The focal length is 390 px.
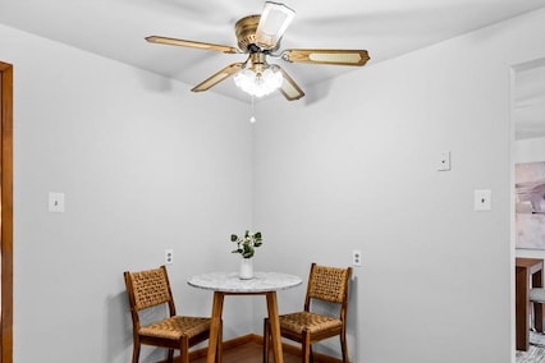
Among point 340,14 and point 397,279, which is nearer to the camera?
point 340,14

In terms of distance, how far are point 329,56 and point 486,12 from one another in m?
0.97

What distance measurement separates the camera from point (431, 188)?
2.60 meters

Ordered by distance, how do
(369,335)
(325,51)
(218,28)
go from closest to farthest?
(325,51)
(218,28)
(369,335)

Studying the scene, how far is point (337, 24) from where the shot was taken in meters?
2.35

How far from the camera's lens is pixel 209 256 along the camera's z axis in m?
3.44

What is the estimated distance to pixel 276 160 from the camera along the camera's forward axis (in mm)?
3640

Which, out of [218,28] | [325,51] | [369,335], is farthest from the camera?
[369,335]

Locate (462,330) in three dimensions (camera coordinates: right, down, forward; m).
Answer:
(1.19, 0.94, 2.39)

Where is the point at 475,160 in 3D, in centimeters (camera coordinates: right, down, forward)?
(125, -12, 242)

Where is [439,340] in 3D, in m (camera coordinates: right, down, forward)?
(1.09, 1.04, 2.49)

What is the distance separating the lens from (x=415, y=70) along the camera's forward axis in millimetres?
2741

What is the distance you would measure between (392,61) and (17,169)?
2564mm

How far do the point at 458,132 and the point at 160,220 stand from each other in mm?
2242

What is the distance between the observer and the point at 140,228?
117 inches

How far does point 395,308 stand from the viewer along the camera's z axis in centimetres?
272

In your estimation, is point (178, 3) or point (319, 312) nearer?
point (178, 3)

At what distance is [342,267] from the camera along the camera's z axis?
306 cm

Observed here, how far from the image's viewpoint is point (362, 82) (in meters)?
3.03

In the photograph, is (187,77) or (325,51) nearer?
(325,51)

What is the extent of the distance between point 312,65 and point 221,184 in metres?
1.32

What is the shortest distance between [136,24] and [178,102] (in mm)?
960

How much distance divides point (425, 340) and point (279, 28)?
2141 millimetres
